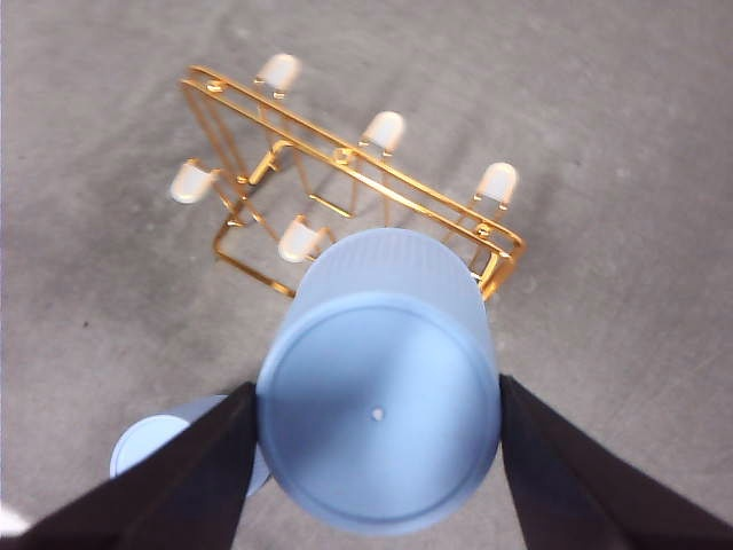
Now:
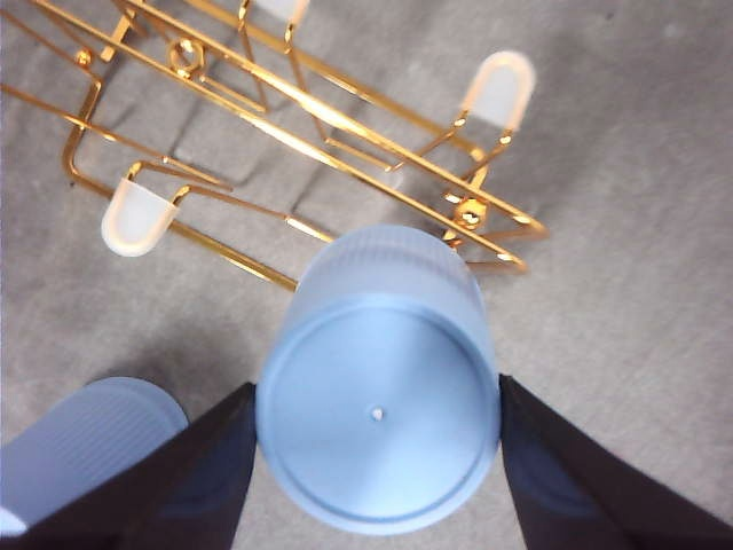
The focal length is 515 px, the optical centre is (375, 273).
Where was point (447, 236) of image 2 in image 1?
hidden
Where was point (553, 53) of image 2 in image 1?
[540, 185]
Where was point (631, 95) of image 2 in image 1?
[596, 212]
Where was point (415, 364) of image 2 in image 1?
moved
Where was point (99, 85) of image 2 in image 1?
[244, 198]
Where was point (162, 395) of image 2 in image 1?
hidden
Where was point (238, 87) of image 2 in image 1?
[332, 202]
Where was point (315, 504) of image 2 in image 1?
moved
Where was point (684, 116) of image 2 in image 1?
[635, 226]
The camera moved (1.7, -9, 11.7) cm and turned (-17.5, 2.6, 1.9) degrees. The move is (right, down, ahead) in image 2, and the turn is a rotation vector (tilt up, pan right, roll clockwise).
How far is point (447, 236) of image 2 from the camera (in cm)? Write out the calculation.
In image 1: hidden, so can't triangulate
Depth ≈ 31.1 cm
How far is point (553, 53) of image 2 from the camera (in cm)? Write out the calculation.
In image 1: (540, 185)
Lens distortion: small
With the camera's turn undone = (540, 185) rotated by (17.5, -2.6, -1.9) degrees = (525, 5)
Parallax in y = 5 − 53 = -48 px
Pixels from centre = 5 − 273 = -268 px
Depth = (focal length × move down − pixels from centre × move ahead) ÷ parallax = (515 × (-9) − (-268) × 11.7) ÷ (-48) = (-4635 − (-3135.6)) ÷ (-48) = -1499.4 ÷ (-48) = 31.2 cm
